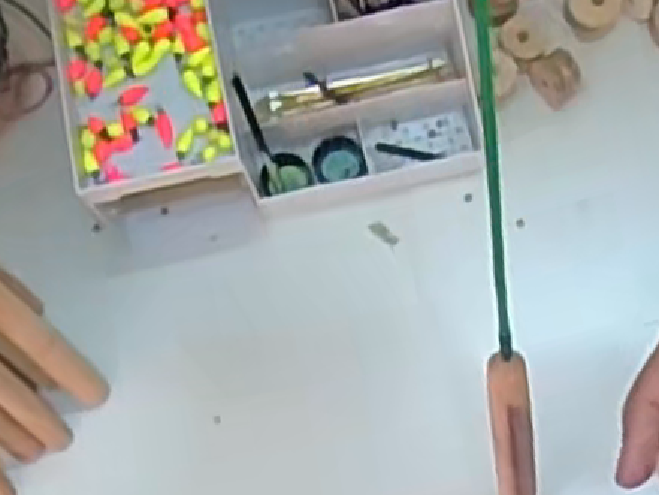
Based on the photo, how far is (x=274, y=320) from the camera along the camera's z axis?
692 millimetres

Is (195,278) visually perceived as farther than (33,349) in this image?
Yes

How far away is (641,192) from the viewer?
0.70 meters

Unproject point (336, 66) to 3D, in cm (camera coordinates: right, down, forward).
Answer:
(0.5, -11.2, 71.3)

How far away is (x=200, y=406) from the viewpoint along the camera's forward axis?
687mm

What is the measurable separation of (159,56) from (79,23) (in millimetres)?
49

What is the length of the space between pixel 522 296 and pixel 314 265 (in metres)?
0.13

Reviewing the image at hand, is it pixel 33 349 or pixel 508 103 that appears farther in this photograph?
pixel 508 103

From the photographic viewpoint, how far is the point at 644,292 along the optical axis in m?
0.69

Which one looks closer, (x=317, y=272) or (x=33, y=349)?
(x=33, y=349)

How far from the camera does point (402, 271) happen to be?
27.16 inches

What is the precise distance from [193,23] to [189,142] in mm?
74

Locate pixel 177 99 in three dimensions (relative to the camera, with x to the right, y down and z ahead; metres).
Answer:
(-0.084, -0.082, 0.645)

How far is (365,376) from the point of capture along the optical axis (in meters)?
0.69

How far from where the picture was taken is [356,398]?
0.68 meters

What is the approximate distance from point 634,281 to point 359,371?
179 millimetres

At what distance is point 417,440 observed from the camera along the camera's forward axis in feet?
2.22

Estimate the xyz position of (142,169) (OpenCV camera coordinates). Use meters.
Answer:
(-0.101, -0.042, 0.632)

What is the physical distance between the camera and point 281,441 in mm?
683

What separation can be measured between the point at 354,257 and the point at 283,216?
1.99 inches

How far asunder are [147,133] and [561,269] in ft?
0.85
